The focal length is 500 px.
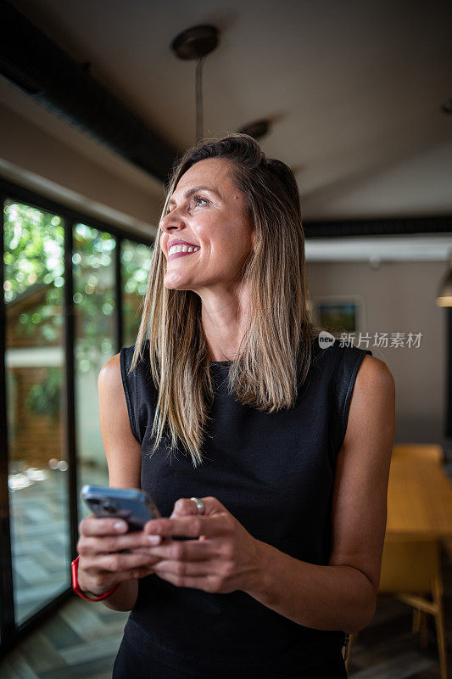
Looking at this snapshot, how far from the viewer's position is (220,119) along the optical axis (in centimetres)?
321

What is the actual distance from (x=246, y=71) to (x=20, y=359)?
2135mm

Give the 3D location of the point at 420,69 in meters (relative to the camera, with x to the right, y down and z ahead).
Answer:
(1.09, -1.52, 2.81)

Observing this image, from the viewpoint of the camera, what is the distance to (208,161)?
1.15 m

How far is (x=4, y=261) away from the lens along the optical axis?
2840mm

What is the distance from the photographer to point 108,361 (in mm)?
1149

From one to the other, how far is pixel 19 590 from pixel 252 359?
2887 millimetres

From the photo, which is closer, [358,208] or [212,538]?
[212,538]

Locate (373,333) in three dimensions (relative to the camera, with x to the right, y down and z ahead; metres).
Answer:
(0.52, -0.02, 1.75)

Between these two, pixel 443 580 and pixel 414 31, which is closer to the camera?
pixel 414 31

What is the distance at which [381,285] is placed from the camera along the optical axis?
571 centimetres

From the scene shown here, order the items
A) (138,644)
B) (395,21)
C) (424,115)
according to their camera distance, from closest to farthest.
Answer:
(138,644), (395,21), (424,115)

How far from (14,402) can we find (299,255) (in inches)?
97.6

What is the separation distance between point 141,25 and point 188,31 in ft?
0.69

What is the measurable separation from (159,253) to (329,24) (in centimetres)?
179

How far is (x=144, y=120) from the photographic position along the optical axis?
9.81ft

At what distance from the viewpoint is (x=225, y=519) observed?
667 mm

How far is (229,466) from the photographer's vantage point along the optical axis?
976 millimetres

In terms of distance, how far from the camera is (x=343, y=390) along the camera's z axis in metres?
0.97

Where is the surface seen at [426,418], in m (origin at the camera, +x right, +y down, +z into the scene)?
(2.55, 1.00, 6.35)

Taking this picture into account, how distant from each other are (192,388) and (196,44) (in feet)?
6.18

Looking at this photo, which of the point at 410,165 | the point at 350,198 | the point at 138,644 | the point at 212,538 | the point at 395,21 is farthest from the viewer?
the point at 350,198

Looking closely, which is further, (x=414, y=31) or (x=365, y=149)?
(x=365, y=149)
